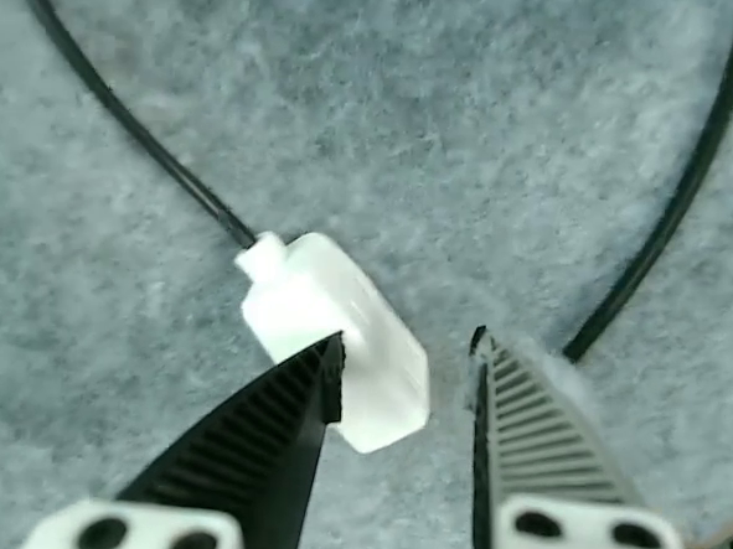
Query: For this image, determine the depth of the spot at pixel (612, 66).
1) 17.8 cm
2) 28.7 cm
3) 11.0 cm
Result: 3
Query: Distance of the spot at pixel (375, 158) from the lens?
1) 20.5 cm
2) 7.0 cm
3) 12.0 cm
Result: 3
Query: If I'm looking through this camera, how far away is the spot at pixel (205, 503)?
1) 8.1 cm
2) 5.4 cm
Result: 1
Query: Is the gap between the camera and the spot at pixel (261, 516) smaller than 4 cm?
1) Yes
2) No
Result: 2
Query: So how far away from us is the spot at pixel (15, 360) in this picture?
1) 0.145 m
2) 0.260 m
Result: 1
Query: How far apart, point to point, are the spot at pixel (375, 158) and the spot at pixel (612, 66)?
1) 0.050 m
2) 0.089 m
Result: 1
